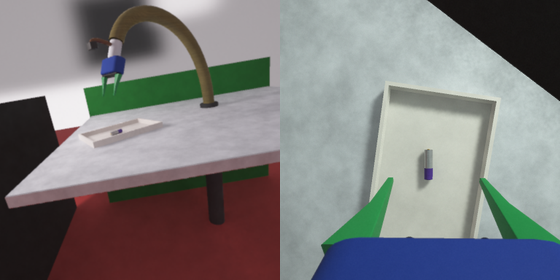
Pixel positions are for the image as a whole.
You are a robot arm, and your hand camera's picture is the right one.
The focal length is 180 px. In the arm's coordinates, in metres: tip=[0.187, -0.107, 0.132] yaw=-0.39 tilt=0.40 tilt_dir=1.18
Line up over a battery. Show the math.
Battery: pixel (428, 164)
Where the gripper would land: (431, 165)
Gap right in the image ≈ -0.004 m
Gap up in the image ≈ 0.000 m
Image right, in the arm's axes = (cos(yaw), sin(yaw)) = (cos(-0.39), sin(-0.39)) = (0.925, -0.380)
Image up, in the arm's axes = (-sin(yaw), cos(yaw)) = (0.380, 0.925)
Move = gap right × image right + gap up × image up = -0.004 × (0.925, -0.380) + 0.000 × (0.380, 0.925) = (-0.004, 0.002) m
New position = tip + move = (0.187, -0.107) + (-0.004, 0.002) = (0.183, -0.105) m
Length of the move = √((-0.004)² + 0.002²) = 0.004 m
Lined up already (within 0.02 m)? 0.004 < 0.02, so yes
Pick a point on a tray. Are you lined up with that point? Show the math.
Tray: pixel (454, 160)
Where the gripper would land: (431, 165)
Gap right in the image ≈ 0.040 m
Gap up in the image ≈ 0.008 m
Image right, in the arm's axes = (cos(yaw), sin(yaw)) = (cos(-0.39), sin(-0.39)) = (0.925, -0.380)
Image up, in the arm's axes = (-sin(yaw), cos(yaw)) = (0.380, 0.925)
Move = gap right × image right + gap up × image up = 0.040 × (0.925, -0.380) + 0.008 × (0.380, 0.925) = (0.040, -0.008) m
New position = tip + move = (0.187, -0.107) + (0.040, -0.008) = (0.227, -0.115) m
Length of the move = √(0.040² + (-0.008)²) = 0.041 m
Lined up (within 0.02 m)? 0.041 ≥ 0.02, so no
